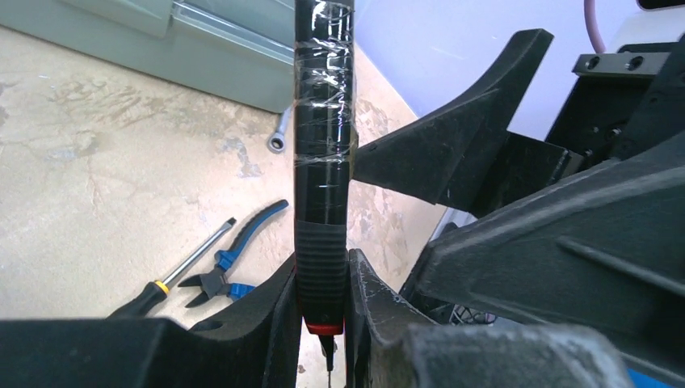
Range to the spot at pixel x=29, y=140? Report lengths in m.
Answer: Approximately 0.300m
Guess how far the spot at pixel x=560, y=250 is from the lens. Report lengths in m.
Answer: Approximately 0.087m
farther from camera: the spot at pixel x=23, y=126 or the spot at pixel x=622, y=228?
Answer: The spot at pixel x=23, y=126
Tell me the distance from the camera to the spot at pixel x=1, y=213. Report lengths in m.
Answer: Approximately 0.271m
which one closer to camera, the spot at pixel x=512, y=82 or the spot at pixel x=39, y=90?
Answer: The spot at pixel x=512, y=82
